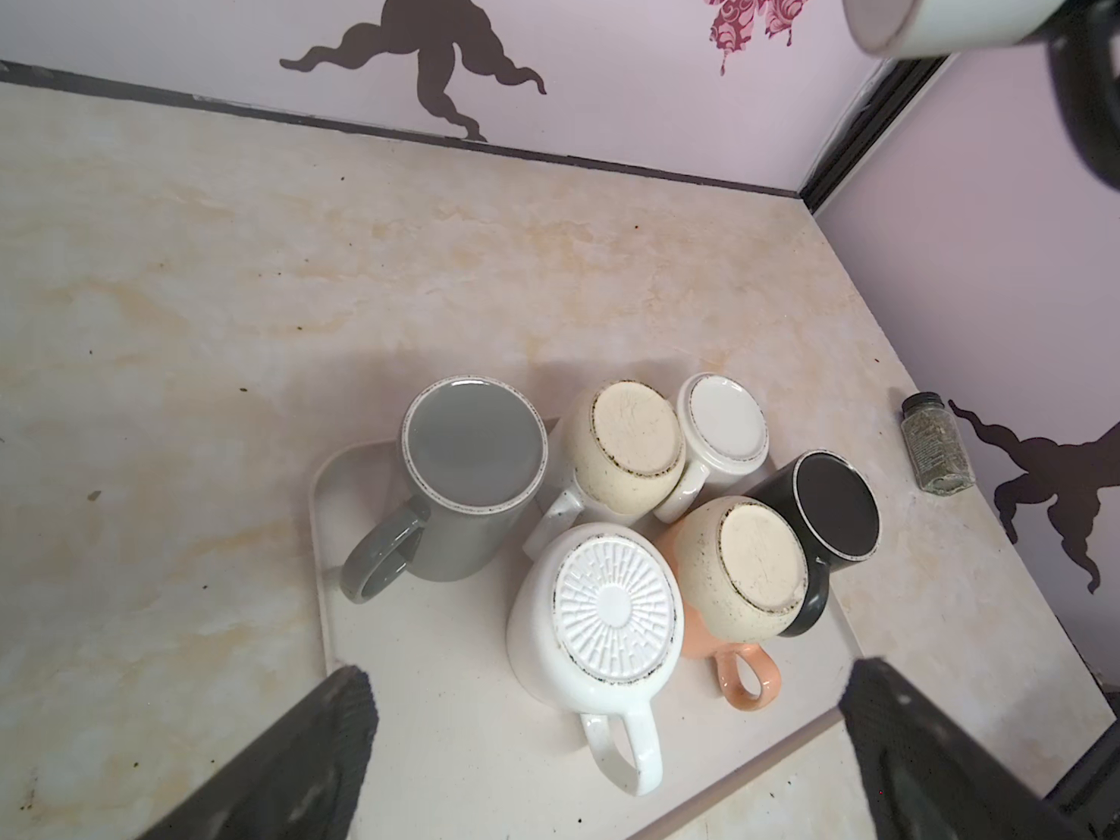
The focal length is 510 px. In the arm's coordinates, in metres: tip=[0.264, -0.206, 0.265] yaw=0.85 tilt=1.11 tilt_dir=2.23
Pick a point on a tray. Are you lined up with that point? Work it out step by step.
Tray: pixel (490, 800)
Going straight down, the gripper lands at: (438, 762)
Offset right in the picture ≈ 0.032 m
Offset up in the picture ≈ -0.017 m
Picture right, in the arm's axes = (cos(yaw), sin(yaw)) = (cos(0.85), sin(0.85)) = (0.660, 0.751)
Picture up, in the arm's axes = (-sin(yaw), cos(yaw)) = (-0.751, 0.660)
Move = offset right × picture right + offset up × picture up = 0.032 × (0.660, 0.751) + (-0.017) × (-0.751, 0.660) = (0.034, 0.013) m
Goal = tip + move = (0.264, -0.206) + (0.034, 0.013) = (0.298, -0.193) m
Length of the move = √(0.034² + 0.013²) = 0.036 m
Lined up (within 0.02 m)? 0.036 ≥ 0.02, so no
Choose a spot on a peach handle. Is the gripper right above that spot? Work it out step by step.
Peach handle: pixel (748, 652)
Going straight down, the gripper lands at: (438, 762)
Offset right in the picture ≈ 0.184 m
Offset up in the picture ≈ 0.056 m
Picture right, in the arm's axes = (cos(yaw), sin(yaw)) = (cos(0.85), sin(0.85)) = (0.660, 0.751)
Picture up, in the arm's axes = (-sin(yaw), cos(yaw)) = (-0.751, 0.660)
Move = offset right × picture right + offset up × picture up = 0.184 × (0.660, 0.751) + 0.056 × (-0.751, 0.660) = (0.079, 0.175) m
Goal = tip + move = (0.264, -0.206) + (0.079, 0.175) = (0.343, -0.031) m
Length of the move = √(0.079² + 0.175²) = 0.192 m
Lined up (within 0.02 m)? 0.192 ≥ 0.02, so no
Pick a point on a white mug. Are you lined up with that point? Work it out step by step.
White mug: pixel (723, 421)
Going straight down, the gripper lands at: (438, 762)
Offset right in the picture ≈ 0.163 m
Offset up in the picture ≈ 0.199 m
Picture right, in the arm's axes = (cos(yaw), sin(yaw)) = (cos(0.85), sin(0.85)) = (0.660, 0.751)
Picture up, in the arm's axes = (-sin(yaw), cos(yaw)) = (-0.751, 0.660)
Move = offset right × picture right + offset up × picture up = 0.163 × (0.660, 0.751) + 0.199 × (-0.751, 0.660) = (-0.042, 0.254) m
Goal = tip + move = (0.264, -0.206) + (-0.042, 0.254) = (0.222, 0.048) m
Length of the move = √((-0.042)² + 0.254²) = 0.257 m
Lined up (within 0.02 m)? 0.257 ≥ 0.02, so no
